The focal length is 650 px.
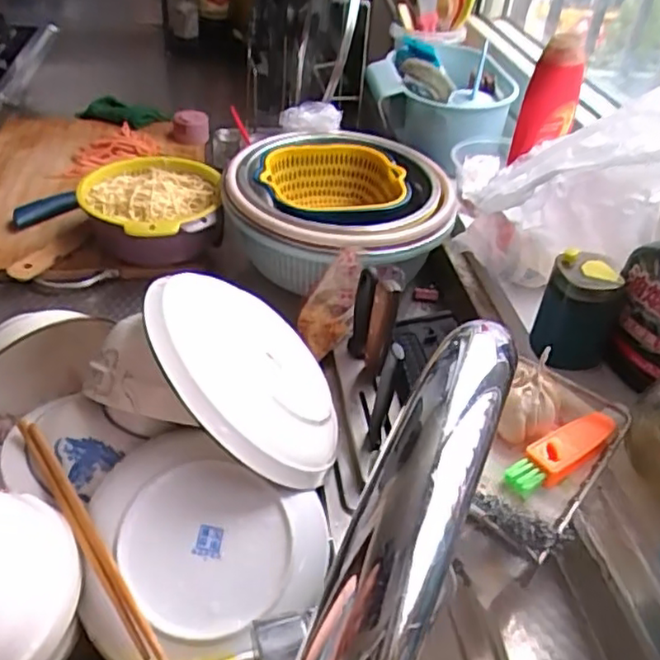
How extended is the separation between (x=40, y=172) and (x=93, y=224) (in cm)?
21.7

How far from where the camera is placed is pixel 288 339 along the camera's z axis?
0.551 metres

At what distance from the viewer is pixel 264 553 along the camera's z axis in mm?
443

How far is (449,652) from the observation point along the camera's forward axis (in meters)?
0.441

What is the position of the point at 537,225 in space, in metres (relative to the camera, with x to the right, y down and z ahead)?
(0.177, -0.089, 0.554)

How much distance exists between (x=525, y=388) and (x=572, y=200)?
19.8 centimetres

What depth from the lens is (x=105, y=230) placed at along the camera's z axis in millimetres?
705

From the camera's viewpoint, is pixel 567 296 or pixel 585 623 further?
pixel 567 296

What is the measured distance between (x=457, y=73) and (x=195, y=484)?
2.998ft

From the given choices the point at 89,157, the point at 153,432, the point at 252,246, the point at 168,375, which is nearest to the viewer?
the point at 168,375

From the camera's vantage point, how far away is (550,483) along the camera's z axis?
1.383 ft

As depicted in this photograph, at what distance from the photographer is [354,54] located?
99.7cm

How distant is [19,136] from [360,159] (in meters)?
0.515

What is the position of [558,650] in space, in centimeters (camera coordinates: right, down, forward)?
(22.9, 32.2, 65.2)

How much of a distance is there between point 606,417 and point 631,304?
113 millimetres

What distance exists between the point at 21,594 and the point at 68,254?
1.371 feet

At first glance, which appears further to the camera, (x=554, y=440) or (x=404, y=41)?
(x=404, y=41)

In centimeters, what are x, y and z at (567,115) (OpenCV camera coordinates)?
(23.2, -20.9, 63.4)

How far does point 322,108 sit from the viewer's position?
2.656 ft

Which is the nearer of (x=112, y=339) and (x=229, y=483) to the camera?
(x=229, y=483)

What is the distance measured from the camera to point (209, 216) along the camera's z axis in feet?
2.264

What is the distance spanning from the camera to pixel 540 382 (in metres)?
0.446

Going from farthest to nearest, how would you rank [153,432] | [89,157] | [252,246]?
[89,157] → [252,246] → [153,432]
